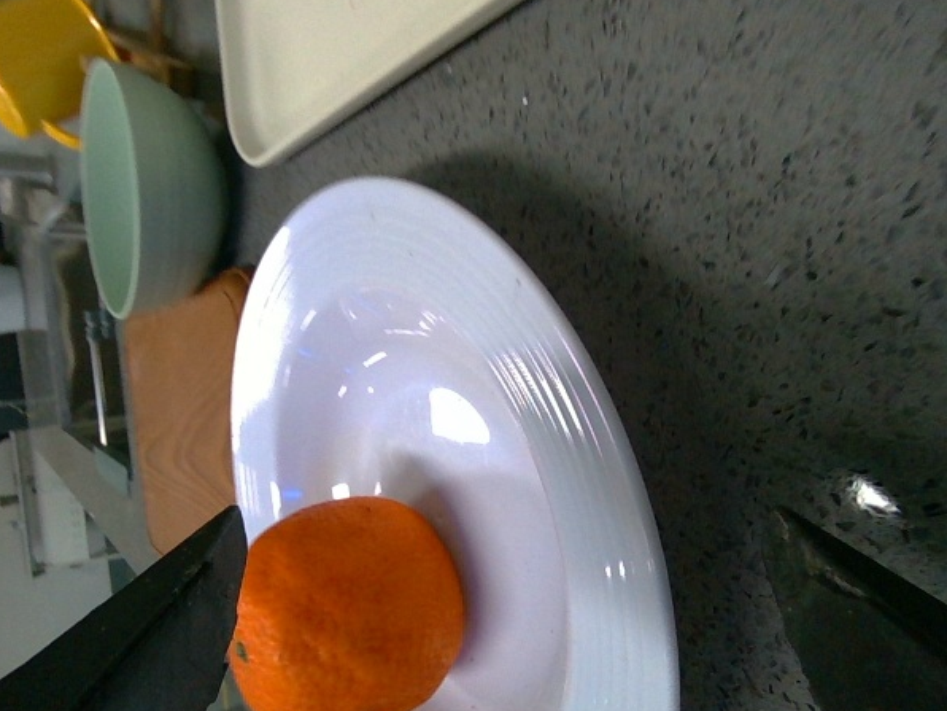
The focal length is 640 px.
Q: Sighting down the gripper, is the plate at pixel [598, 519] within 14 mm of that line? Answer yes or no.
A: no
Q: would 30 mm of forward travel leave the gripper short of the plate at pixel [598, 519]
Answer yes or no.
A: no
